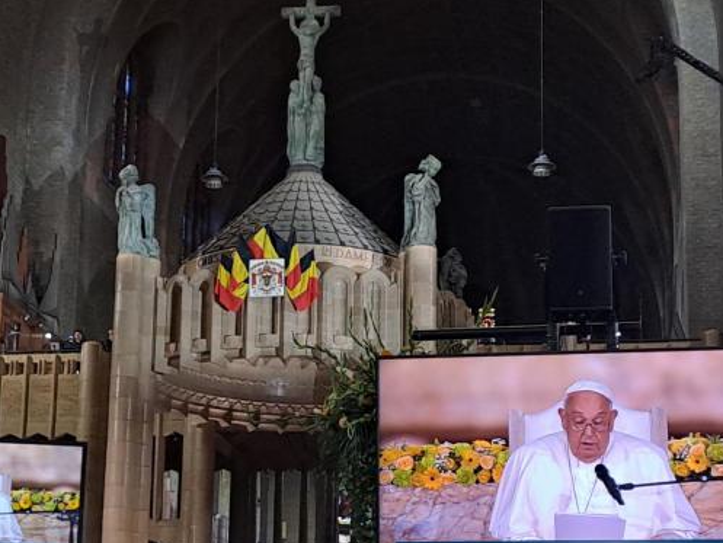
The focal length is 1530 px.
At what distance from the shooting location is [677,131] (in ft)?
86.6

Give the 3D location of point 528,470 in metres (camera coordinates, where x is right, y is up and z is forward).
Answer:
(0.94, -1.11, 8.52)

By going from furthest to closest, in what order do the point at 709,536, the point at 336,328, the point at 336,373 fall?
the point at 336,328 → the point at 336,373 → the point at 709,536

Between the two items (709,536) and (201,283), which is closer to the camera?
(709,536)

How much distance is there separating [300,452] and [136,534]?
4641 mm

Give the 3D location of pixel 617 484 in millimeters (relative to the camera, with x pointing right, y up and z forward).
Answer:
(1401, -1162, 8344)

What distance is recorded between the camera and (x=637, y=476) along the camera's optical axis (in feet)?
27.4

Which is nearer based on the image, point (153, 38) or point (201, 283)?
point (201, 283)

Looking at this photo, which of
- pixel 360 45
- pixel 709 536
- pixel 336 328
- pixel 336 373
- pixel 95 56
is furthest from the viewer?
pixel 360 45

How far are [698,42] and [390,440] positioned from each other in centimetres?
1608

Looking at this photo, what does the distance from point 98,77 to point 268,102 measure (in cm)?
839

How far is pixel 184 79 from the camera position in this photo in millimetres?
30625

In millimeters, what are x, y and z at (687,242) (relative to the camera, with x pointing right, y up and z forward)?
(4912, 436, 23153)

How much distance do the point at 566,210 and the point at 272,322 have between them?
10.1 meters

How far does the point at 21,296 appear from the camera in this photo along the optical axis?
22.5m

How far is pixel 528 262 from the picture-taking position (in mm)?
43443

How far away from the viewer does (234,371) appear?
19.5m

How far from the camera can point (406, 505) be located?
8.72 m

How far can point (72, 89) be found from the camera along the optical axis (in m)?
25.4

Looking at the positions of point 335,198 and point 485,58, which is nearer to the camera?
point 335,198

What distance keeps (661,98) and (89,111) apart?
32.6 ft

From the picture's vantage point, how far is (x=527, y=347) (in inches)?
817

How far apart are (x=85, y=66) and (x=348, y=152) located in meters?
13.6
